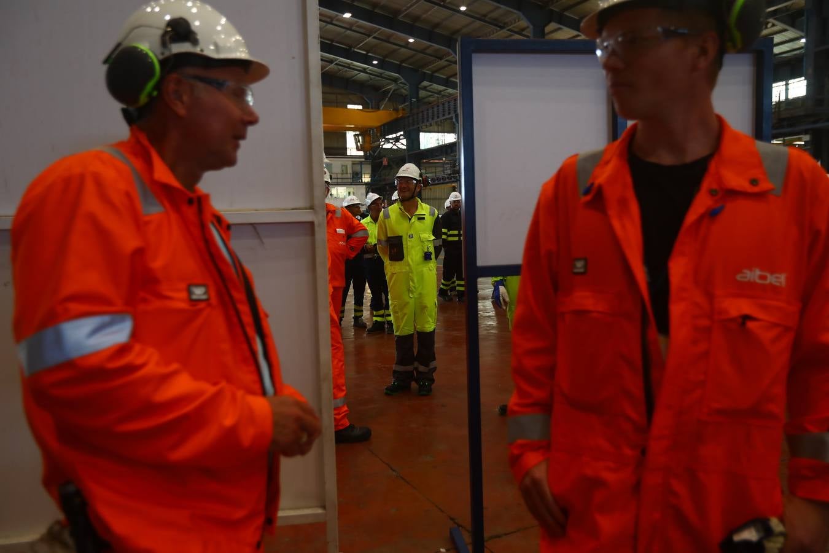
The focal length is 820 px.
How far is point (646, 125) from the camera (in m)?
1.868
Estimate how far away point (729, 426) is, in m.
1.709
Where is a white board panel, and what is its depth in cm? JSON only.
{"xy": [554, 132], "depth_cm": 282.6}
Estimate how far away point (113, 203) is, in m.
1.557
